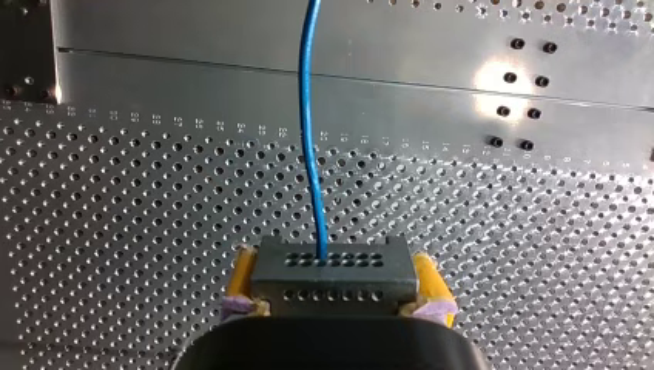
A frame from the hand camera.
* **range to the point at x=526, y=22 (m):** 0.42
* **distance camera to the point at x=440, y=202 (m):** 0.47
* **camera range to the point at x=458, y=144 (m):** 0.45
